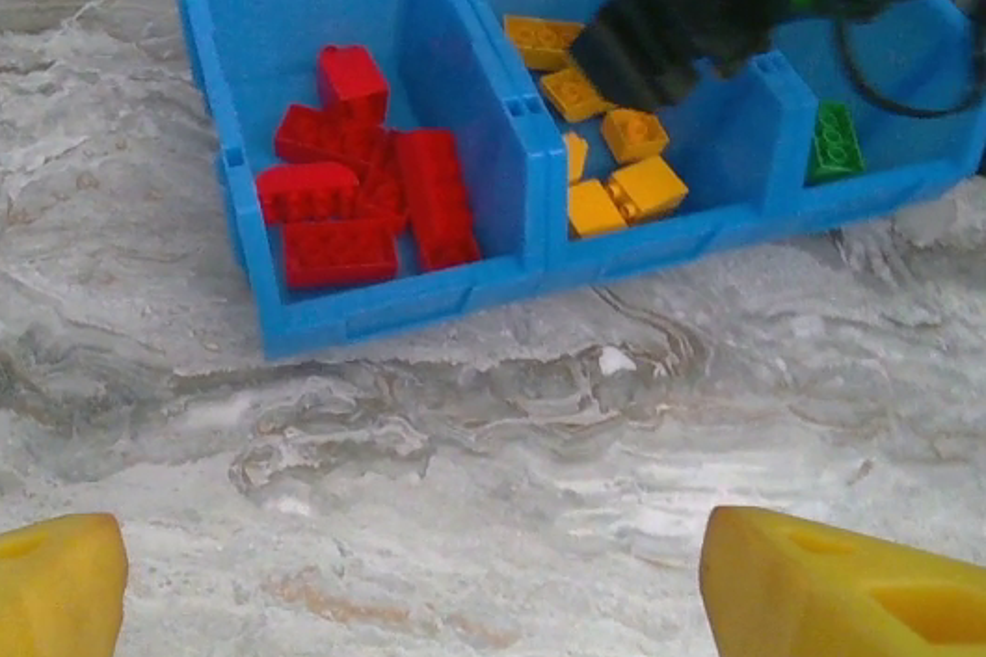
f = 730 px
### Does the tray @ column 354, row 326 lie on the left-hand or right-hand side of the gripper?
Left

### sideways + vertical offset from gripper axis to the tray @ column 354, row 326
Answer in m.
Left: 0.028 metres, down: 0.114 metres

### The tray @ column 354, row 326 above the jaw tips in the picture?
Yes

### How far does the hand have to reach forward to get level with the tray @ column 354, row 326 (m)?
0.260 metres

